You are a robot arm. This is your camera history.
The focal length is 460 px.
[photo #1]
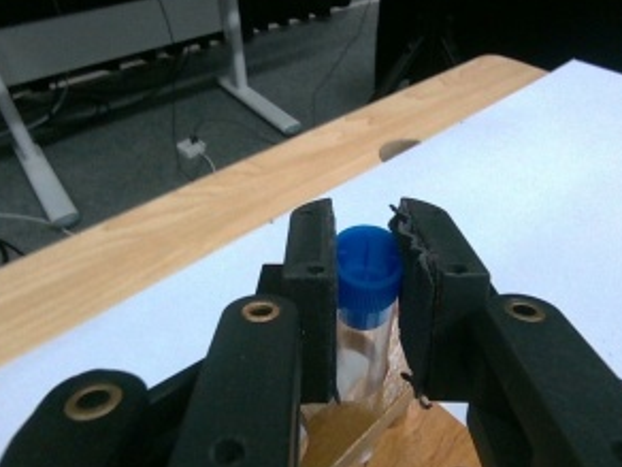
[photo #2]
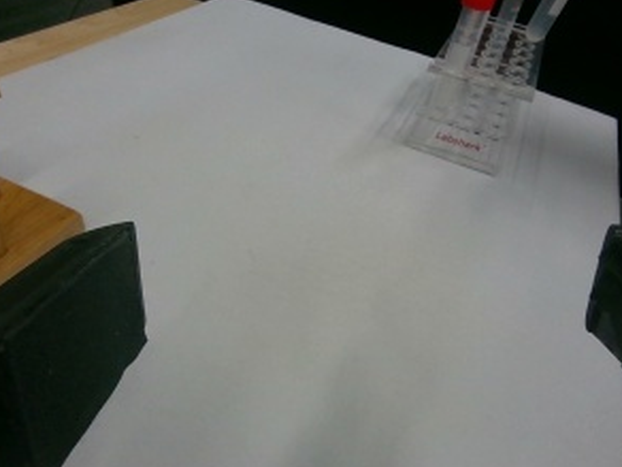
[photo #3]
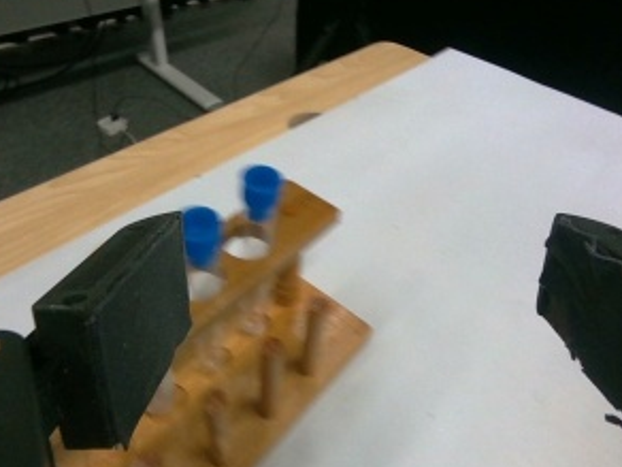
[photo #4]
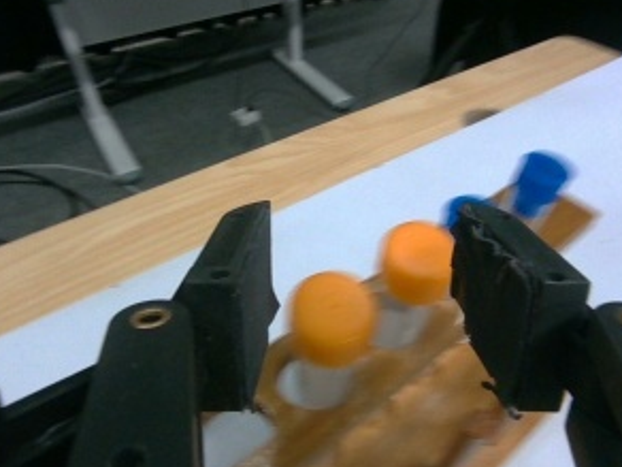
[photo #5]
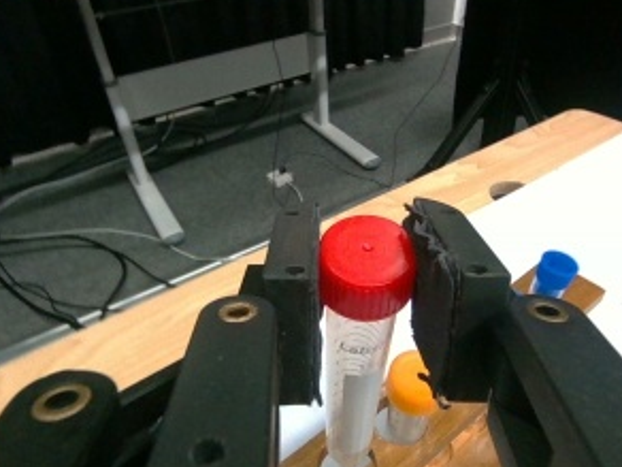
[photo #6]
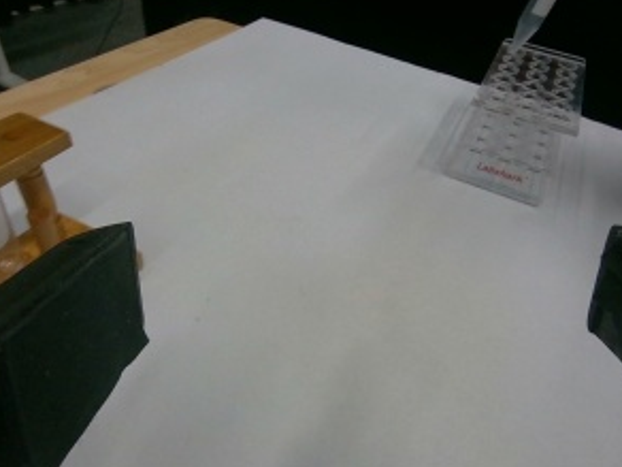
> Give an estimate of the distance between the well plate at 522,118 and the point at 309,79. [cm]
It comes to 24.3 centimetres.
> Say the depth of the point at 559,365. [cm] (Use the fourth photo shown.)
7.3 centimetres from the camera.
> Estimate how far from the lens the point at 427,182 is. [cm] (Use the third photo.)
Somewhere near 38.9 centimetres.
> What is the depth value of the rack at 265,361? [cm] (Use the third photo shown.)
The camera is 19.0 centimetres from the rack at 265,361.
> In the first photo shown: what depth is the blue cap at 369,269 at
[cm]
About 8.8 centimetres.
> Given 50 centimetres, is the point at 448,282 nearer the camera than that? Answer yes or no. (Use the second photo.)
yes
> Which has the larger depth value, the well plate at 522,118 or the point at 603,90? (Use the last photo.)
the point at 603,90
